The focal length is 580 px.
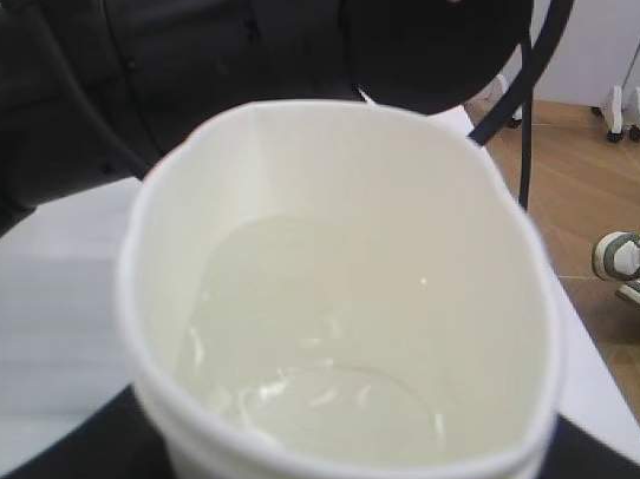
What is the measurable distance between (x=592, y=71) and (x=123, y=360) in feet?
6.85

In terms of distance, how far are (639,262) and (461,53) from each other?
121.2 centimetres

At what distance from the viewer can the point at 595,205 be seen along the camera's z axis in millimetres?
1626

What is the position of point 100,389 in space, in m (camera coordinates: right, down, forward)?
(-0.082, 0.056, 0.219)

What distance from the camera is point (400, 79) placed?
6.93 inches

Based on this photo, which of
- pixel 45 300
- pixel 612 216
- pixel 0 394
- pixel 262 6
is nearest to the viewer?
pixel 262 6

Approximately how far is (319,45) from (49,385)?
0.16 metres

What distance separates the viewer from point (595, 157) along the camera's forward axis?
1843mm

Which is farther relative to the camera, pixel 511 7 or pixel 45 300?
pixel 45 300

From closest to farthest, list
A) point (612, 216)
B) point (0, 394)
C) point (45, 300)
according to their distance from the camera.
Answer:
point (0, 394), point (45, 300), point (612, 216)

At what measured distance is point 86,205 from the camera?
307 mm

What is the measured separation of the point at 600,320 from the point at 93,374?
1.26 metres

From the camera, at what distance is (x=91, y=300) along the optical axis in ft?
0.83

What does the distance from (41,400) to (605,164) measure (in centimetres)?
189.4

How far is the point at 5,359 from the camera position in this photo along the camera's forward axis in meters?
0.23

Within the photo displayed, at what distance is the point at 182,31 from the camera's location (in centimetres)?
16.5

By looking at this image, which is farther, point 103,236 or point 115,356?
point 103,236

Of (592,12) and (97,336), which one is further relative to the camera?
(592,12)

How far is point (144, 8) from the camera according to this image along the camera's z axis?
16.6 cm

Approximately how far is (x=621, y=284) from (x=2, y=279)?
1.37 m

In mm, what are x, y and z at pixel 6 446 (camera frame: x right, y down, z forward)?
(-106, 70, 200)

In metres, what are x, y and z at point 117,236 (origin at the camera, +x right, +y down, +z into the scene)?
(-0.101, -0.002, 0.289)

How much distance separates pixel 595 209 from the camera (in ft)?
5.28
